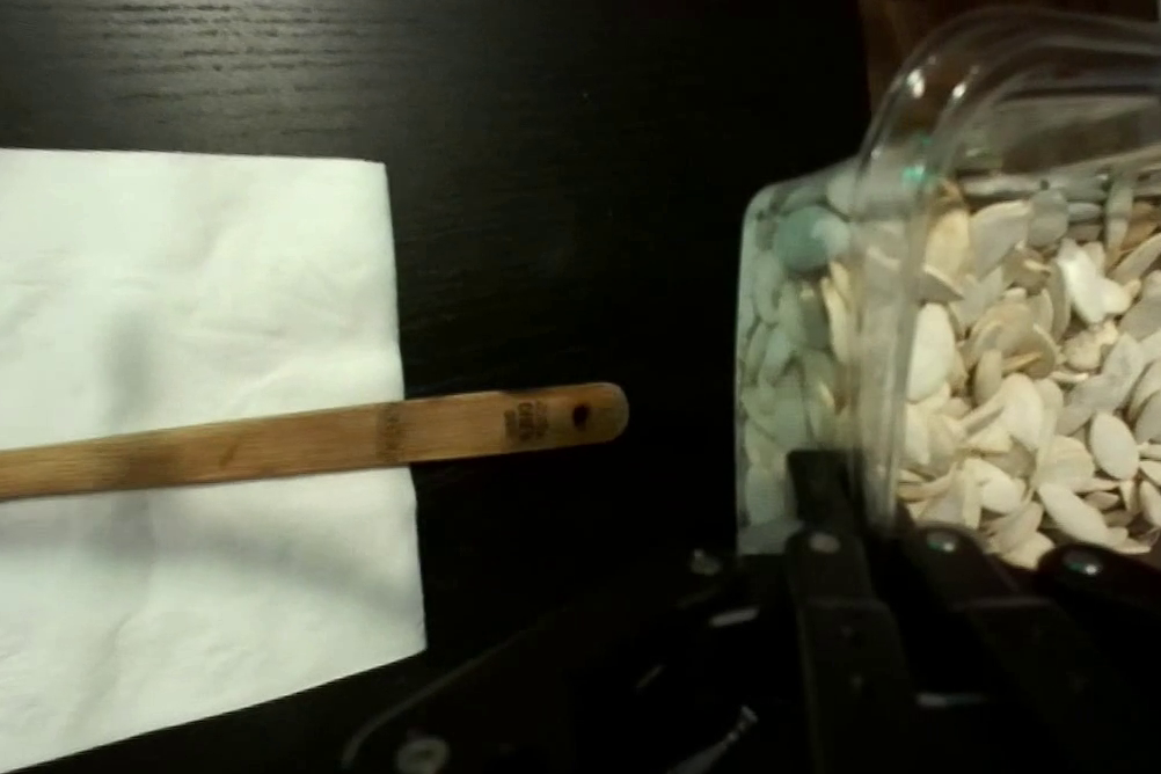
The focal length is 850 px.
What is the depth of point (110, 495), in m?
0.237
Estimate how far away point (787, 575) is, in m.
0.120
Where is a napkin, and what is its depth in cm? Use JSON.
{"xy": [170, 314], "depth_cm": 24.1}
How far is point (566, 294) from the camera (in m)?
0.307
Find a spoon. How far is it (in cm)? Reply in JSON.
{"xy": [448, 436], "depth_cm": 28.4}
